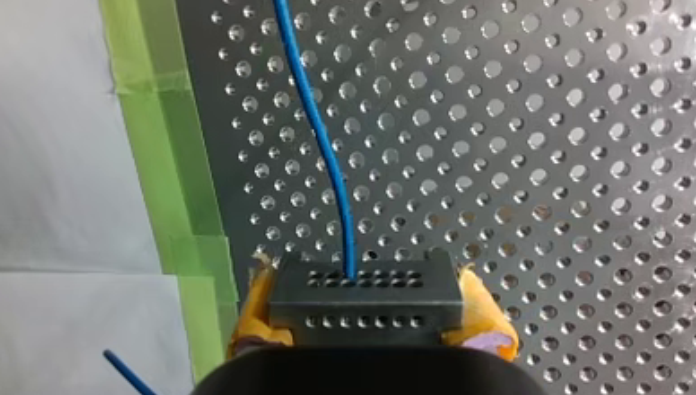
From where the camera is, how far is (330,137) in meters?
0.316

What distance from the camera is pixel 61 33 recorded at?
0.341 m

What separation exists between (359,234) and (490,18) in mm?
140

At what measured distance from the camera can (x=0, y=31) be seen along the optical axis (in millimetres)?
351

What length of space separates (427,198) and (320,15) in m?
0.118

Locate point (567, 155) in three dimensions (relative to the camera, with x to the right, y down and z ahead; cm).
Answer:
(11.7, -2.2, 28.9)

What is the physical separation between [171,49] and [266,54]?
6.0 cm

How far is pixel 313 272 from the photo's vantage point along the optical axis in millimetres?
125

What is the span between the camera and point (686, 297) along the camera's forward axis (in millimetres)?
292

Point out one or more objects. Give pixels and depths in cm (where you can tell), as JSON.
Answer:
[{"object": "grey connector", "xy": [365, 284], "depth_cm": 12.0}, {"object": "blue cable", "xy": [320, 137]}]

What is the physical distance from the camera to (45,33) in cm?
34.4

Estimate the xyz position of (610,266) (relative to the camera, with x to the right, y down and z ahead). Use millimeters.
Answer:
(146, 38, 297)

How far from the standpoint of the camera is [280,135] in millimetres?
323

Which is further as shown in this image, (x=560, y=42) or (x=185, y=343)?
(x=185, y=343)

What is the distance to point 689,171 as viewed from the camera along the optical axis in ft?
0.910

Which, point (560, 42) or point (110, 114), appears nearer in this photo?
point (560, 42)

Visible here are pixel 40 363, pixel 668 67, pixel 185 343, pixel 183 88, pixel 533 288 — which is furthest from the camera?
pixel 40 363

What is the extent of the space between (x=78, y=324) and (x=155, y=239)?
10.2cm
